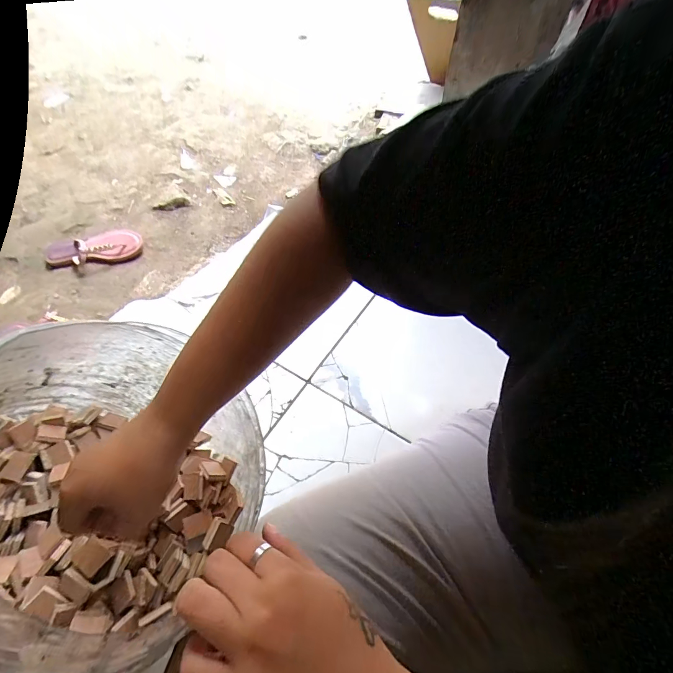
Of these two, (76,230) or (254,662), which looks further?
(76,230)

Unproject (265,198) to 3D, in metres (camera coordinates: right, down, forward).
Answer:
(-0.202, -0.392, 1.003)

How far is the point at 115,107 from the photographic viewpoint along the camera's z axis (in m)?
1.23

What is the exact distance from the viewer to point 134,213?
93.4 cm

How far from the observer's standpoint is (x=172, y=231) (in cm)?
91.3

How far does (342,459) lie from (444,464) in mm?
204

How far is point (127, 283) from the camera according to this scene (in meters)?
0.83

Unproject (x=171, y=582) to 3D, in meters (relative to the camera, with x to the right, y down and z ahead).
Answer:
(-0.136, 0.202, 0.291)

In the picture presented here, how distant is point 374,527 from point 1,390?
340mm

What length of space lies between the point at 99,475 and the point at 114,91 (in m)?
1.58

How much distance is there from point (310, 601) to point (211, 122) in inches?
52.77

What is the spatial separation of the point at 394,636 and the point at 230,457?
0.21m

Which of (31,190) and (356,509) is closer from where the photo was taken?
(356,509)

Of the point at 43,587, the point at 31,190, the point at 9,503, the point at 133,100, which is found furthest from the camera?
the point at 133,100

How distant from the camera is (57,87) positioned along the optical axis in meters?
1.33

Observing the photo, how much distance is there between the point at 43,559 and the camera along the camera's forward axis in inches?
11.81

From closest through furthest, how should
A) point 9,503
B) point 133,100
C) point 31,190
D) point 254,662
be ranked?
point 254,662
point 9,503
point 31,190
point 133,100

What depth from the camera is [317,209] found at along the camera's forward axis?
23.4cm

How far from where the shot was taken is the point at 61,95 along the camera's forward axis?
1.30 m

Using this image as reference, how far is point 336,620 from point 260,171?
111.3cm

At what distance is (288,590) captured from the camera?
0.649 ft

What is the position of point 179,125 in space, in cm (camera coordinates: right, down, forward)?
(-51.4, -68.8, 115.4)

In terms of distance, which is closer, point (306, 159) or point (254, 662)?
point (254, 662)
